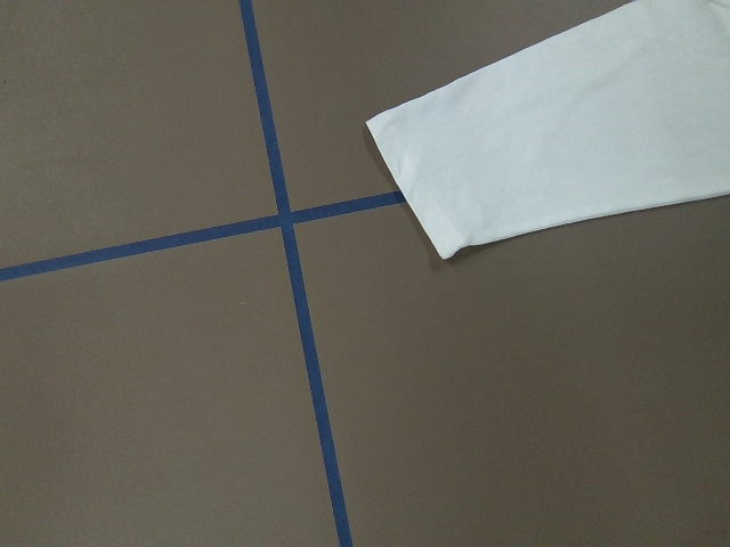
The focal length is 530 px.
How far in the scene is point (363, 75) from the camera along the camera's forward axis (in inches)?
17.01

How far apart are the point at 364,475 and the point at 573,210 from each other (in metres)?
0.264

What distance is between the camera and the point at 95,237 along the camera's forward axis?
1.398 ft

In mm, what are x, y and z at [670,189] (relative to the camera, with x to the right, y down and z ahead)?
(241, -69, 420)

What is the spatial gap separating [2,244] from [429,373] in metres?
0.358

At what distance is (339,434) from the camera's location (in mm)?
411

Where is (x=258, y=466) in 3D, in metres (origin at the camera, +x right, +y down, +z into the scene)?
(-0.083, 0.147, 0.410)

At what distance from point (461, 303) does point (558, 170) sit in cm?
13.2

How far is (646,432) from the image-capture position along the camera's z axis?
40.7 centimetres

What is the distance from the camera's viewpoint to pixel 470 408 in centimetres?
41.1

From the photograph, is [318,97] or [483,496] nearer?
[483,496]

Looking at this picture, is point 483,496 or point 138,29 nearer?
point 483,496

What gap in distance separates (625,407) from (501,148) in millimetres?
224

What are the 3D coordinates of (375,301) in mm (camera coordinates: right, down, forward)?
(8, 20, 418)

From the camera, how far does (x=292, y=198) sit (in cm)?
42.5

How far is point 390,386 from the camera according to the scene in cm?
41.3

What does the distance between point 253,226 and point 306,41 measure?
0.519 feet

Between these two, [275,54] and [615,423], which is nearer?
[615,423]

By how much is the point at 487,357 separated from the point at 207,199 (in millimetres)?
255

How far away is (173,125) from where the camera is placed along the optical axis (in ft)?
1.416

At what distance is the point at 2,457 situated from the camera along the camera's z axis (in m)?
0.414
